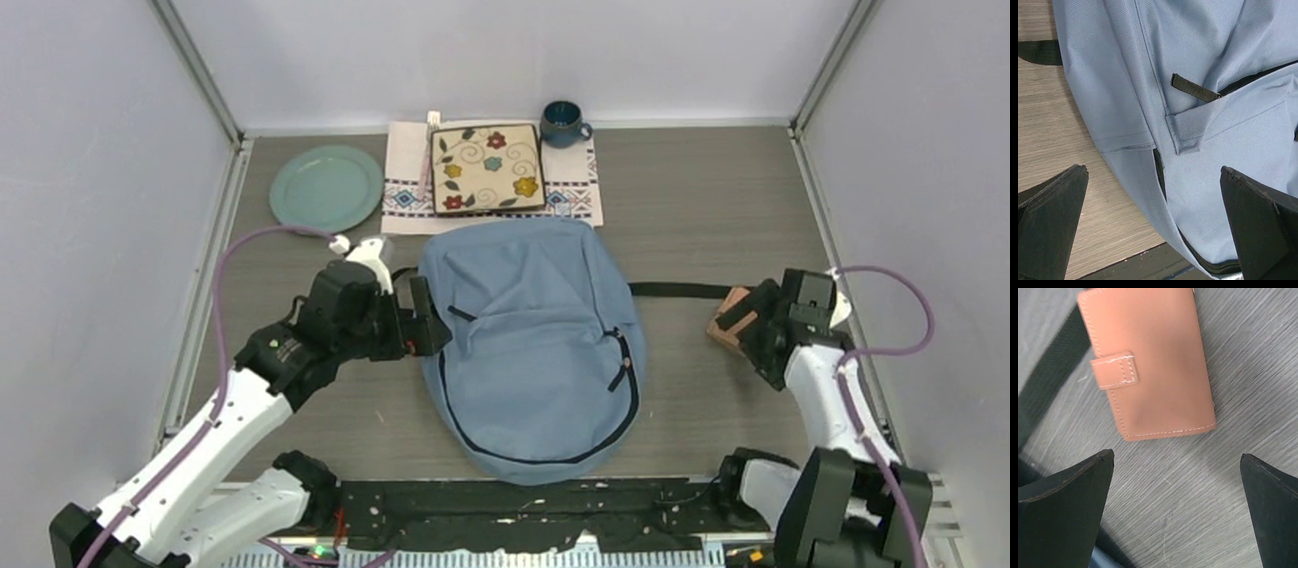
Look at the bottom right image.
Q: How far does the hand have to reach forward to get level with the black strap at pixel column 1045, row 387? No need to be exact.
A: Estimated 8 cm.
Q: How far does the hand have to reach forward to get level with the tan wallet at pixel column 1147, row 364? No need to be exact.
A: Estimated 4 cm.
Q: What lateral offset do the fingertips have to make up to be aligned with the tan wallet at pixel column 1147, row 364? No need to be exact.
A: My estimate is 2 cm left.
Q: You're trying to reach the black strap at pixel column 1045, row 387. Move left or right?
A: From what I can see, left.
